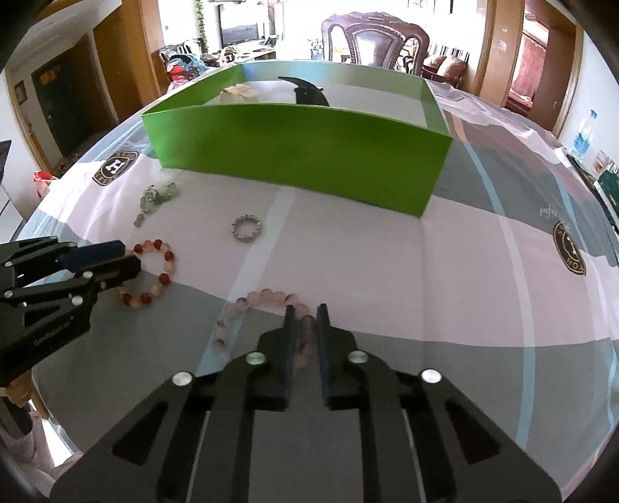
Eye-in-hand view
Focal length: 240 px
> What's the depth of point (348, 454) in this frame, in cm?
Approx. 8.5 cm.
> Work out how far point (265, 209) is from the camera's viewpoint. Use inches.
Approx. 7.1 in.
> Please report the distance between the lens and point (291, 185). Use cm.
Approx. 19.3 cm.
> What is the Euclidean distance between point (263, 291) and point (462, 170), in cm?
Approx. 24.6 cm.
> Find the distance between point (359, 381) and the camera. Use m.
Approx. 0.069 m.
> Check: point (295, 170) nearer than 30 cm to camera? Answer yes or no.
Yes.
